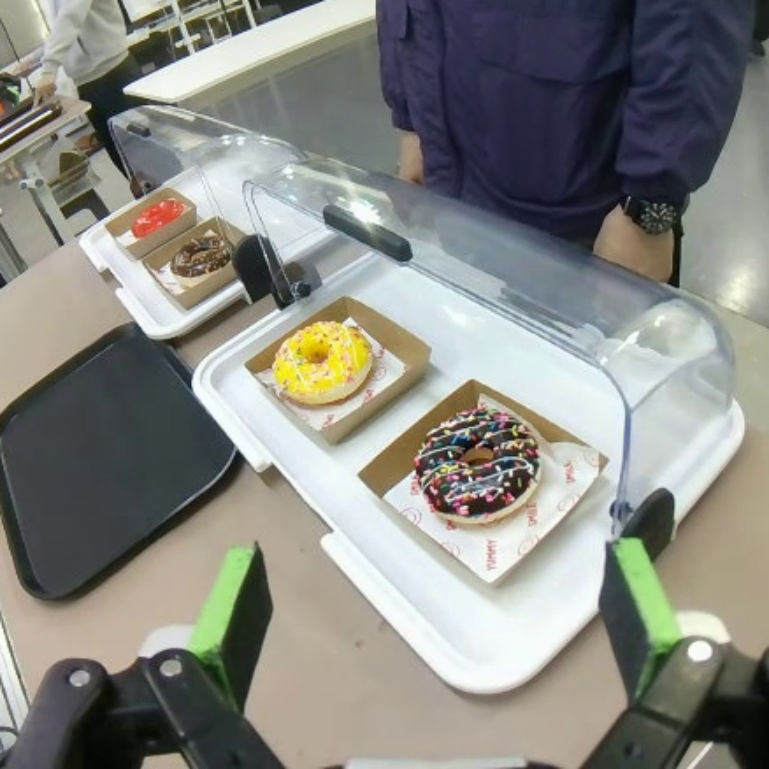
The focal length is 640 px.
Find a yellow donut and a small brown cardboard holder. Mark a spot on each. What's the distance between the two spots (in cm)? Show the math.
Yellow donut: at (322, 366), depth: about 56.5 cm
Small brown cardboard holder: at (395, 339), depth: about 58.6 cm
Offset across the image: about 7.0 cm
Depth offset = 58.6 - 56.5 = 2.1 cm
Distance = sqrt(offset across the image^2 + depth offset^2) = sqrt(7.0^2 + 2.1^2) = 7.3 cm
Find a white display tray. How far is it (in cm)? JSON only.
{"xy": [485, 638], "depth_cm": 39.1}
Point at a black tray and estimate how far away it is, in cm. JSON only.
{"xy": [106, 452], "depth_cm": 62.2}
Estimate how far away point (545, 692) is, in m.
0.355
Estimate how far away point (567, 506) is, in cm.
42.4
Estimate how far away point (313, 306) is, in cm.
67.0
